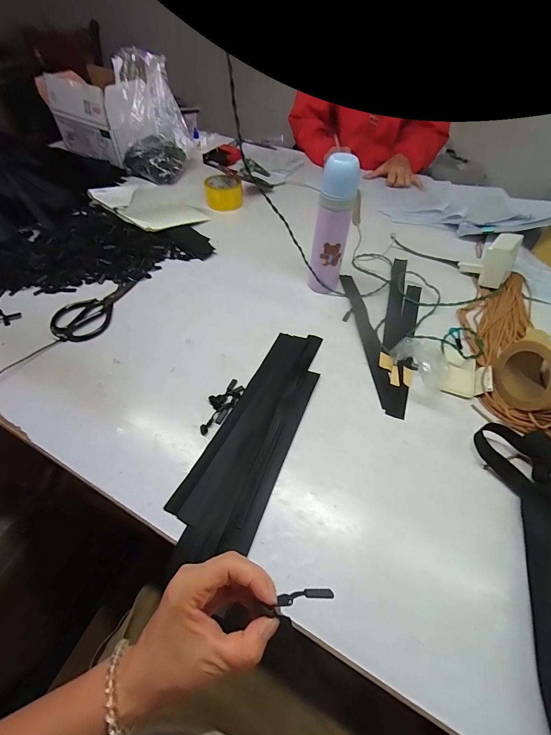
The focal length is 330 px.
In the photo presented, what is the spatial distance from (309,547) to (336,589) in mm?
51

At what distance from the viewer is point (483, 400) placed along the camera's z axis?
52.3 cm

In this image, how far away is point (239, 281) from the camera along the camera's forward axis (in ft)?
2.348

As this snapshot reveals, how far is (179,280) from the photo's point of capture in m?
0.712

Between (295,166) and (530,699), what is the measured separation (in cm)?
127.7

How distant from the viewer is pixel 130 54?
0.938m

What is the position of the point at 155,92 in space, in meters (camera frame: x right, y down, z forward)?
(-0.359, -0.822, 0.994)

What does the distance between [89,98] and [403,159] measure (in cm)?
94.8

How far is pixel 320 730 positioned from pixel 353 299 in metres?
0.655

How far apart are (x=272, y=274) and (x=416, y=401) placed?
16.06 inches

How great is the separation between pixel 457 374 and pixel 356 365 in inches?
6.82

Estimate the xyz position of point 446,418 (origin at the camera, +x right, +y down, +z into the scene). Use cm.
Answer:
(26.9, 8.1, 51.0)

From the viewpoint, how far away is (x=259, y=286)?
0.709 meters

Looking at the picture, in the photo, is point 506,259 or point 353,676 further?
point 506,259

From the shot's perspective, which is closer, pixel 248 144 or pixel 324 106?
pixel 324 106

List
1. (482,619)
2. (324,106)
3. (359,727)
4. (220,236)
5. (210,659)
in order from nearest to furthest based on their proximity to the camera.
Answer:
(210,659) → (482,619) → (359,727) → (220,236) → (324,106)

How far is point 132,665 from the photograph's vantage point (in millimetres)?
242

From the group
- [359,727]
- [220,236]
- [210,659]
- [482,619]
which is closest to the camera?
[210,659]

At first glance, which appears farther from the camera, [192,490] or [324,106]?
[324,106]

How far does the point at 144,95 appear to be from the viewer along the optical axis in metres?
0.992

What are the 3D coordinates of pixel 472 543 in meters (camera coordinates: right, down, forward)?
(0.248, 0.222, 0.405)

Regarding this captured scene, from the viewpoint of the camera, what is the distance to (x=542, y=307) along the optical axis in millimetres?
682

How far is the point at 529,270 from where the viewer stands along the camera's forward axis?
0.762m
